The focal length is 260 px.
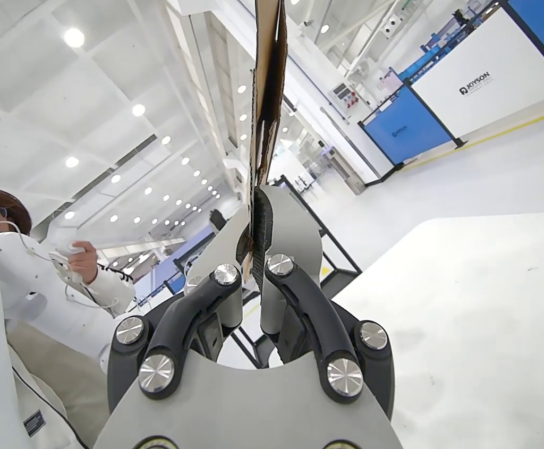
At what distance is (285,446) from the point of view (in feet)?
0.172

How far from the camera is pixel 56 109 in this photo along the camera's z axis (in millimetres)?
3018

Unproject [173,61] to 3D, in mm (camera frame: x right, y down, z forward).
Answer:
(-1549, -2511, 3672)

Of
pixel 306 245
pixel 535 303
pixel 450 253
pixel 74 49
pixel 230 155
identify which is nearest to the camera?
pixel 306 245

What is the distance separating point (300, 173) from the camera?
210.12 inches

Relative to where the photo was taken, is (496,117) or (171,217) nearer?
(496,117)

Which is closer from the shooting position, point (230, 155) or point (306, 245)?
point (306, 245)

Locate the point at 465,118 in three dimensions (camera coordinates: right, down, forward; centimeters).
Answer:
(230.0, -124.7, 287.4)

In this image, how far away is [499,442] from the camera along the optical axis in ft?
0.768

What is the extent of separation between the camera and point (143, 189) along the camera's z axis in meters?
5.661

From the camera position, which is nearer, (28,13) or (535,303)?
(535,303)

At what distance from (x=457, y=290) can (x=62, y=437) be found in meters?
0.831

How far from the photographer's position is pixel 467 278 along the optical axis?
44.3 cm

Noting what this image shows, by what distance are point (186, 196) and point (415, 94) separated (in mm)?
4886

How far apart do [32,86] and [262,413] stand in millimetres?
4106

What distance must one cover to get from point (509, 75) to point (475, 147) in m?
0.780

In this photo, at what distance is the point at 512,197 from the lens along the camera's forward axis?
1.634 m

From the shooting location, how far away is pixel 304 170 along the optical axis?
5.336 meters

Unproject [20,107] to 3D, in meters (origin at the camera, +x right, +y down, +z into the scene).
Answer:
(-3.002, -1.367, 2.686)

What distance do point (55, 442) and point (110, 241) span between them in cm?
611.0

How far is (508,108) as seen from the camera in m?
2.444

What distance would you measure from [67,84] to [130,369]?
4.168m

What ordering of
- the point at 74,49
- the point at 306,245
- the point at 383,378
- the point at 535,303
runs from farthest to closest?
the point at 74,49, the point at 535,303, the point at 306,245, the point at 383,378
